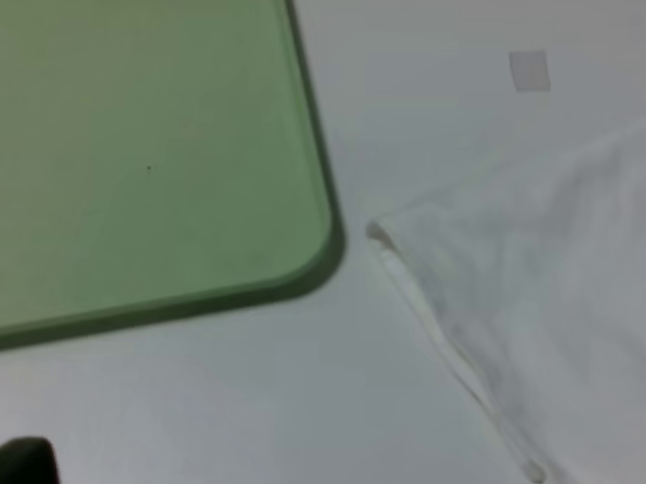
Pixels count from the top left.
(1) I'm trying to figure out if point (x=107, y=113) or point (x=218, y=366) is closer to the camera. Which? Use a full sentence.
Solution: Comparing how far point (x=107, y=113) and point (x=218, y=366) are from the camera, the nearer is point (x=218, y=366).
(2) Depth to point (x=324, y=88), please. Tell me briefly.
Solution: The photo places point (x=324, y=88) at a depth of 46.3 centimetres.
(3) Less than 20 centimetres between the lens and point (x=77, y=369)? (Y/N)
Solution: N
(4) What is the direct line distance between point (x=28, y=135) and point (x=437, y=324)? Use a full sentence.
Solution: The actual distance between point (x=28, y=135) and point (x=437, y=324) is close to 23.0 centimetres.
(5) Check if point (x=437, y=324) is closer to camera than point (x=28, y=135). (Y/N)
Solution: Y
(6) Depth reading at point (x=198, y=171)? Use a full sentence.
Solution: From where the picture was taken, point (x=198, y=171) is about 44.0 centimetres away.
